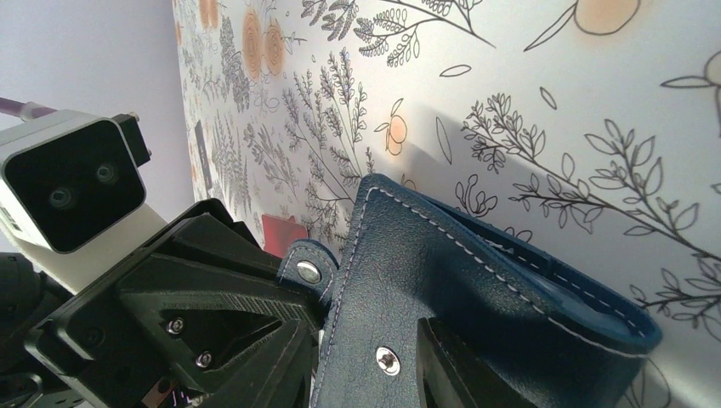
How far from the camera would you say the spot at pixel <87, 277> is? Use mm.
156 mm
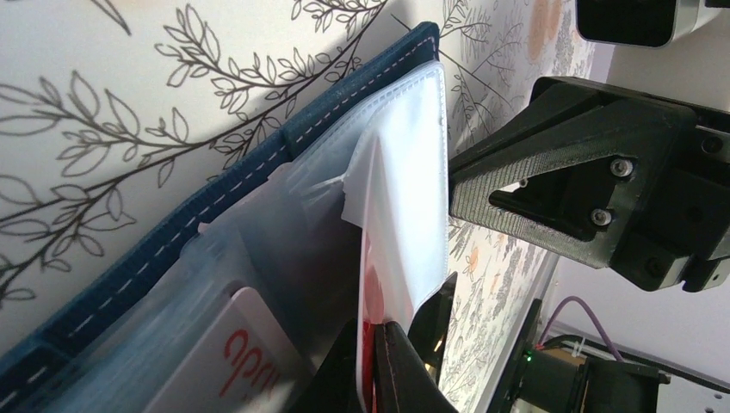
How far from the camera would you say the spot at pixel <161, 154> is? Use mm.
56 mm
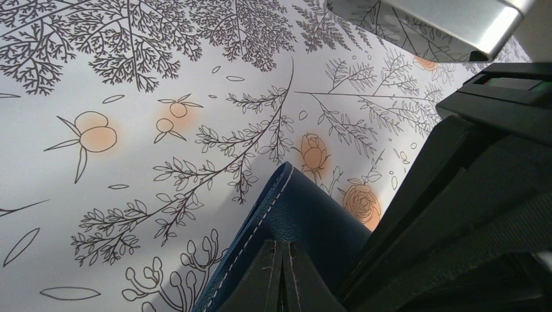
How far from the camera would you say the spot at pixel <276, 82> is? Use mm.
145 mm
